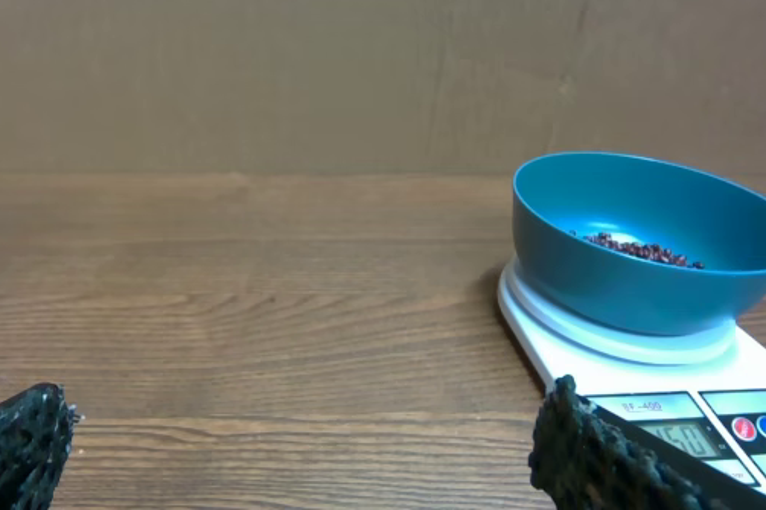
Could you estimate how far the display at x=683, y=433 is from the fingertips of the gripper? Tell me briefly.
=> The display at x=683, y=433 is 28.0 centimetres away.
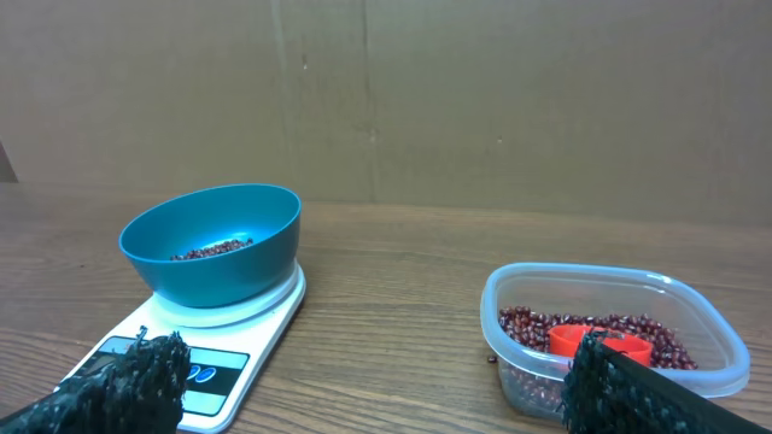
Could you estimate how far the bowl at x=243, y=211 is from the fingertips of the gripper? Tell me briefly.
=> The bowl at x=243, y=211 is 40.4 centimetres away.
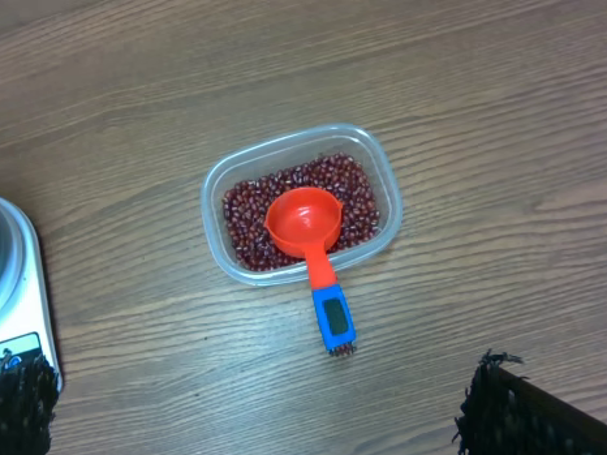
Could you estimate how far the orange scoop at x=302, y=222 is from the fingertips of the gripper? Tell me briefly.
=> The orange scoop at x=302, y=222 is 29.2 centimetres away.
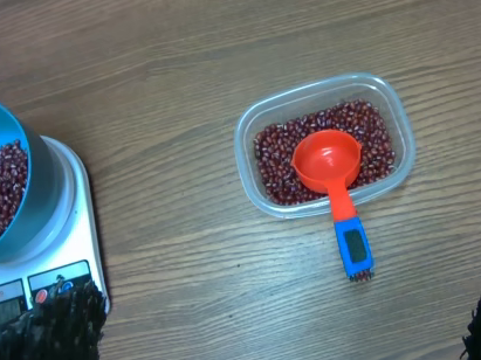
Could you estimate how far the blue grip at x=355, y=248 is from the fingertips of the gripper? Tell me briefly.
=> The blue grip at x=355, y=248 is 20.8 centimetres away.
